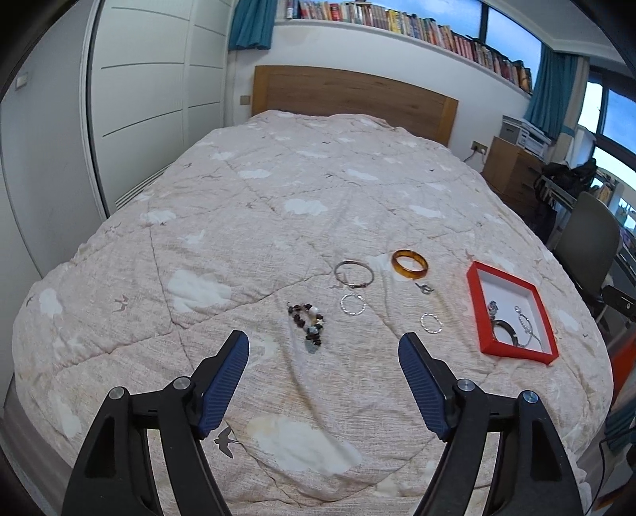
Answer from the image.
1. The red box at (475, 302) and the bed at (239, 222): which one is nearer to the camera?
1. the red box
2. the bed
1. the red box
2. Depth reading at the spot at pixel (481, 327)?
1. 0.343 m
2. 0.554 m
1. 0.343 m
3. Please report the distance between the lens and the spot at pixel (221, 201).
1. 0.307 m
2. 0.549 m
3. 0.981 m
2. 0.549 m
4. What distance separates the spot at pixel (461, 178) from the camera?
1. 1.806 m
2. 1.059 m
2. 1.059 m
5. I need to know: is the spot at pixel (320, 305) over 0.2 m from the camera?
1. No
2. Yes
2. Yes
